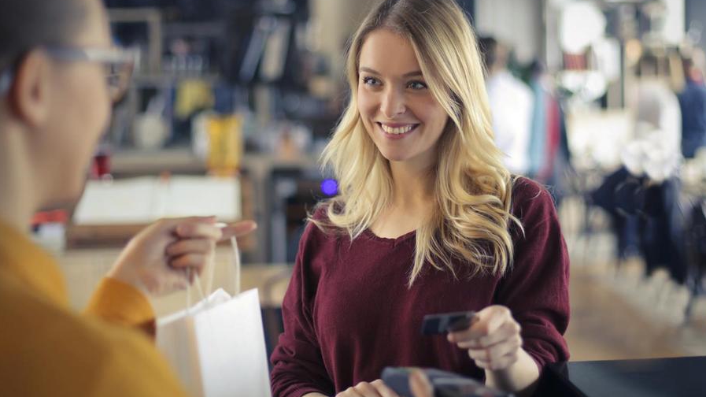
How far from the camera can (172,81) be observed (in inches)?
367

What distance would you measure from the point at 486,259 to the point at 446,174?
0.22m

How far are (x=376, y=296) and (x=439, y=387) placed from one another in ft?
2.39

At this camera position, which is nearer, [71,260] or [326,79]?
[71,260]

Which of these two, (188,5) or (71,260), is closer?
(71,260)

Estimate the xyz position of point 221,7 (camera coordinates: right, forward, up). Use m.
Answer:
(-1.62, 11.05, 2.35)

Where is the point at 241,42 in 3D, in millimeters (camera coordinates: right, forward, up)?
(-787, 6322, 1101)

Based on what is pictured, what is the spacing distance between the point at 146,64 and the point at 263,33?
3.48m

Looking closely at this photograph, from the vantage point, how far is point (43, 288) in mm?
765

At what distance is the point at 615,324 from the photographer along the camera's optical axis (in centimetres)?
606

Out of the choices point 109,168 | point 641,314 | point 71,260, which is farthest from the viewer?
point 641,314

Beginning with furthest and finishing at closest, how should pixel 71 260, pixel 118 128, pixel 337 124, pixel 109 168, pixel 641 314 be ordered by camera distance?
pixel 118 128
pixel 641 314
pixel 109 168
pixel 71 260
pixel 337 124

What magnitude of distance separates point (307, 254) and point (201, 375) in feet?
2.72

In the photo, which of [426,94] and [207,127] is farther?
[207,127]

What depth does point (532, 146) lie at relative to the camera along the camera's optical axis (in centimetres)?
734

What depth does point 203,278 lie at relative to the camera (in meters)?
3.09

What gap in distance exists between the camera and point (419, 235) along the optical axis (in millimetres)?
1720

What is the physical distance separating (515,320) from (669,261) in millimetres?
4880

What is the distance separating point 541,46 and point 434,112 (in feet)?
44.7

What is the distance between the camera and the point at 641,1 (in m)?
8.55

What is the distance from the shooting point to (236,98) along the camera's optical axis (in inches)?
382

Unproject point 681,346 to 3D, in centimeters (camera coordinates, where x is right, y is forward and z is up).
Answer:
(199, 545, -90)

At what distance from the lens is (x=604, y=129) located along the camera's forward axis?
9.47 meters
